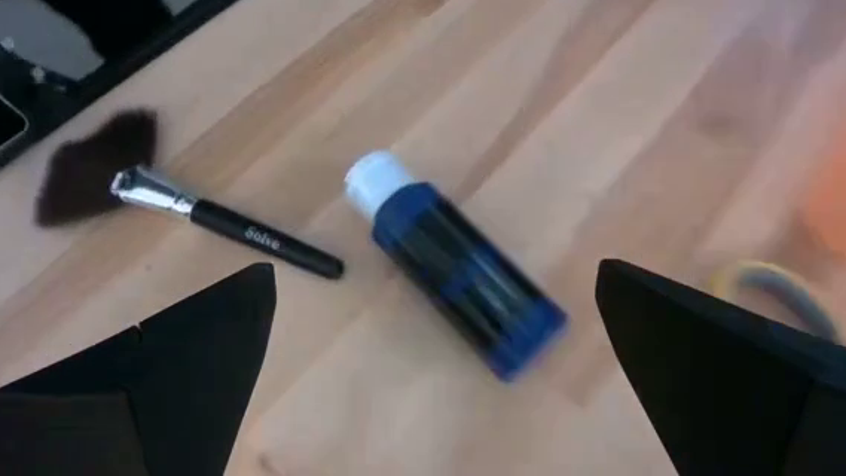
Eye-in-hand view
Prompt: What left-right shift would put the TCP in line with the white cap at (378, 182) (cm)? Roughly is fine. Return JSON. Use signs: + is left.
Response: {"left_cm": 2}

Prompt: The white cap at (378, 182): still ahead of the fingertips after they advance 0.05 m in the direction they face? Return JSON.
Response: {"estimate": true}

